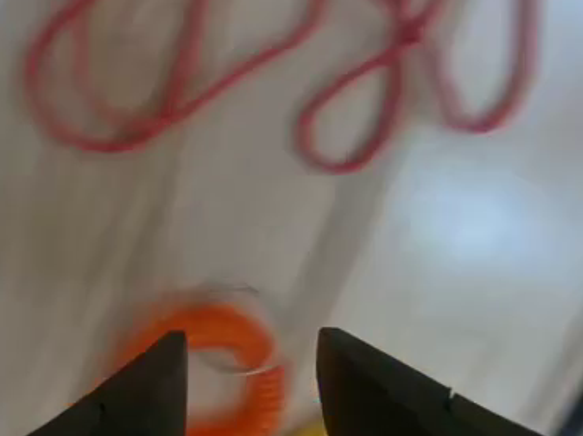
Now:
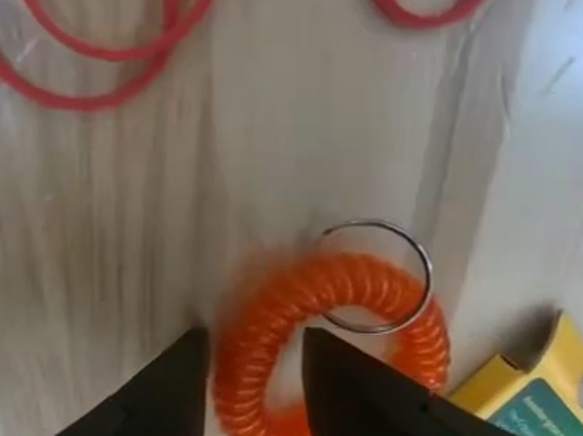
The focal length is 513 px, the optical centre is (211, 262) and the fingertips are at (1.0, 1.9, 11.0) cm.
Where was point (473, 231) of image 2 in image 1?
[322, 313]
